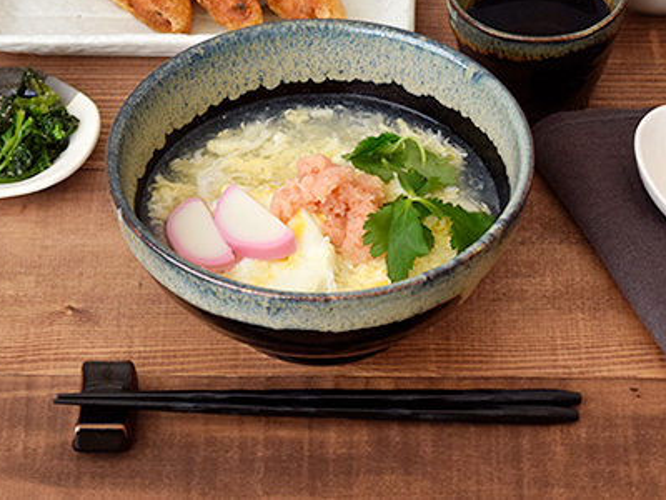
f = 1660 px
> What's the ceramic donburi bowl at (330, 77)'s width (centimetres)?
That'd be about 17.3 cm.
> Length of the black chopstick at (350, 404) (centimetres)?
close to 20.5 cm
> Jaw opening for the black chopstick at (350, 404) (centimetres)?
Probably around 0.8 cm.
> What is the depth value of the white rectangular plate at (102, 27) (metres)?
I'd estimate 0.846 m.
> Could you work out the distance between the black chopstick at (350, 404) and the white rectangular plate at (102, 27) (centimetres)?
Somewhere around 28.0 cm.
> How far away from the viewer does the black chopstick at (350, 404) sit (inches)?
Somewhere near 25.6 in.
